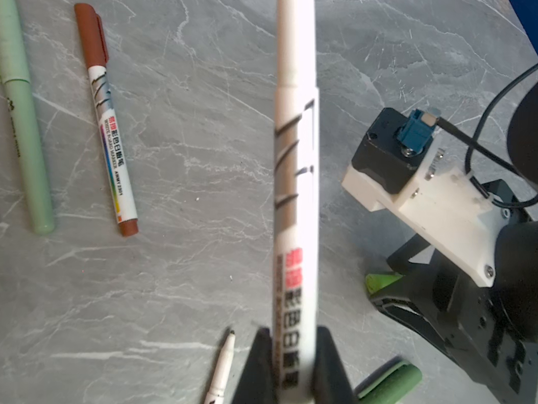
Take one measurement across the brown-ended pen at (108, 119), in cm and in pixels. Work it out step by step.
Real span ≈ 14.1 cm
Edge pixels: (86, 4), (132, 235)
Span in the image = sqrt((132 - 86)^2 + (235 - 4)^2) = 236 px
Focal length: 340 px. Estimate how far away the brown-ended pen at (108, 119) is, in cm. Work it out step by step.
Distance = focal length * real span / span in the image = 340 * 14.1 / 236 = 20.3 cm
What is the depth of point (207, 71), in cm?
25.9
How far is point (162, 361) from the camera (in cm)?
19.2
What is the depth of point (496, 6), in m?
0.522
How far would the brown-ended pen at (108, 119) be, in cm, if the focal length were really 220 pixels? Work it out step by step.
Distance = focal length * real span / span in the image = 220 * 14.1 / 236 = 13.1 cm
